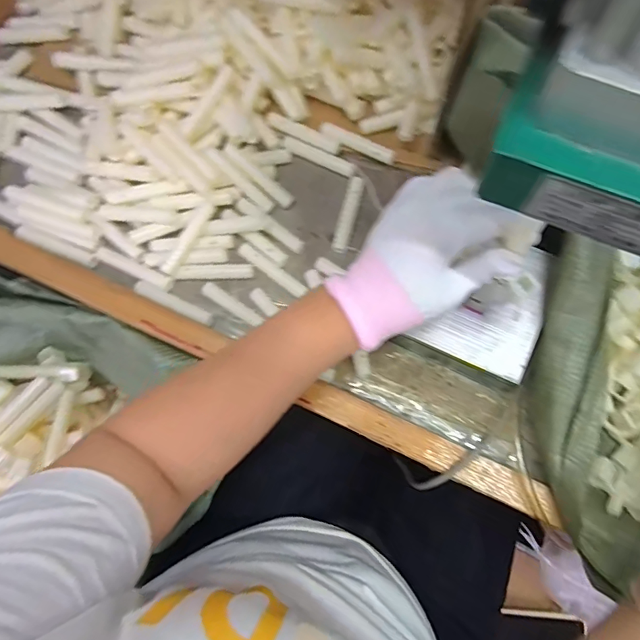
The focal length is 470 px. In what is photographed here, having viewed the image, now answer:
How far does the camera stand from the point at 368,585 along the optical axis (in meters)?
0.378

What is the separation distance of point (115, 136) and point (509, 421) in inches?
18.04

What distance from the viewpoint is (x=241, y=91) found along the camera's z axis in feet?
1.587

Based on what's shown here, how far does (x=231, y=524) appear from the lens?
48.0cm

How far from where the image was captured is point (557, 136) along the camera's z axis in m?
0.160

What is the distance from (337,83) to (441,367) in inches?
11.50

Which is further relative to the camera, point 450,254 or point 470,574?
point 470,574

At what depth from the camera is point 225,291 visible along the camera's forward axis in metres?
0.467

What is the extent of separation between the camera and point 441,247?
291mm

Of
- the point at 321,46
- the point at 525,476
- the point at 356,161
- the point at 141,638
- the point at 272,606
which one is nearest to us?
the point at 141,638

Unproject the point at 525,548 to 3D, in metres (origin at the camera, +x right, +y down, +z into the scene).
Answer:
(0.329, 0.364, 0.720)

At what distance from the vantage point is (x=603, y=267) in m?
0.357

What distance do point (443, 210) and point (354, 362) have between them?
7.22 inches

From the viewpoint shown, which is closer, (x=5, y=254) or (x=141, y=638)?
(x=141, y=638)

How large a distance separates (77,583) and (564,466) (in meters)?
0.338

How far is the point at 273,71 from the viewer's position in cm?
48.2

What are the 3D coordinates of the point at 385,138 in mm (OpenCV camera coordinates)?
(70, -188, 491)

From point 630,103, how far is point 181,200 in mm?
398

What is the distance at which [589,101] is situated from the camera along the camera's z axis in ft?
0.497

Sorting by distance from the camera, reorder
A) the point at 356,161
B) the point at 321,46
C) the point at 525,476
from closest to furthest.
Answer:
the point at 525,476
the point at 321,46
the point at 356,161

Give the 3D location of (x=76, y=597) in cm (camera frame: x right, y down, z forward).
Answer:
(-11.5, 13.3, 23.1)

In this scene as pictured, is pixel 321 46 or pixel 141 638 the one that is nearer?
pixel 141 638

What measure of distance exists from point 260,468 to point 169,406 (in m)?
0.212
